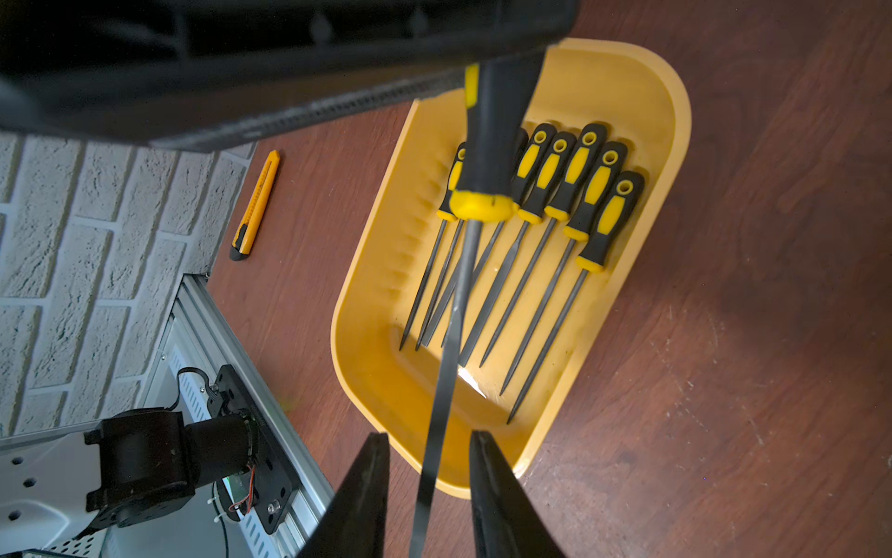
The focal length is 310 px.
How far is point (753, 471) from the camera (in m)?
0.160
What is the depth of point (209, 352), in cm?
47.0
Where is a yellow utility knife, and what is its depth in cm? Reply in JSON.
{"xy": [255, 203], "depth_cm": 42.9}
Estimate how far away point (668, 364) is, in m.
0.182
